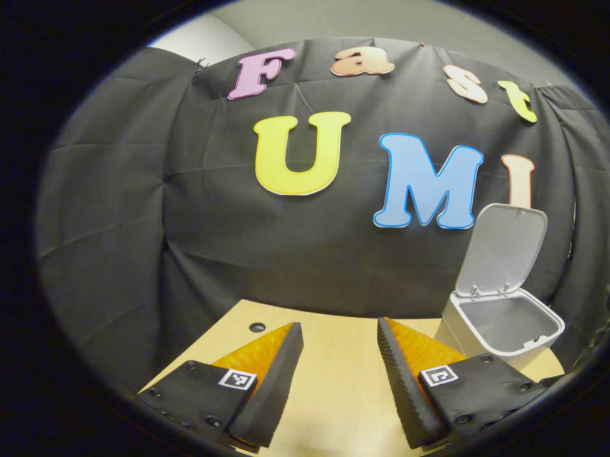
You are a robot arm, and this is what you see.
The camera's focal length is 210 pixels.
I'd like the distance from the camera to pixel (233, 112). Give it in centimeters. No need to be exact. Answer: The camera is 70 centimeters from pixel (233, 112).
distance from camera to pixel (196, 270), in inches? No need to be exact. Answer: I'd say 34 inches.
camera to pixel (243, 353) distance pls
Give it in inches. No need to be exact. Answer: Depth: 4 inches.
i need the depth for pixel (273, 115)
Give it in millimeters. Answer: Roughly 664 millimeters from the viewpoint.
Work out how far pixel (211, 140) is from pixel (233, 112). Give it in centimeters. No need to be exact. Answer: Just about 16 centimeters.
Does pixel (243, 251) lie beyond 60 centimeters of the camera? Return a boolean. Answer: true
